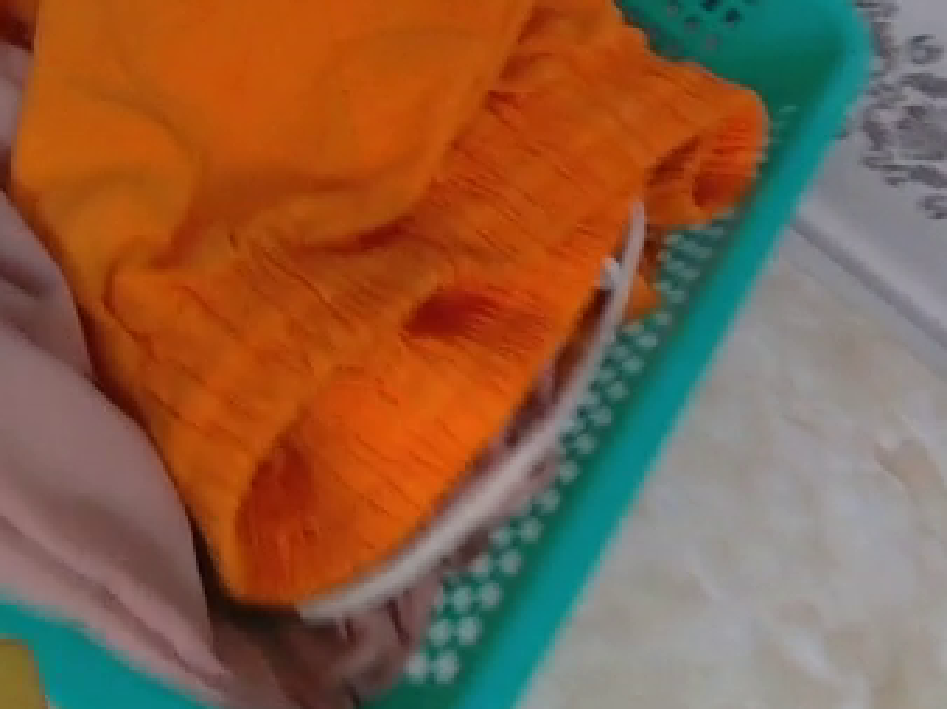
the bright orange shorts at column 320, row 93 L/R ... left
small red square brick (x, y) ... small red square brick not found
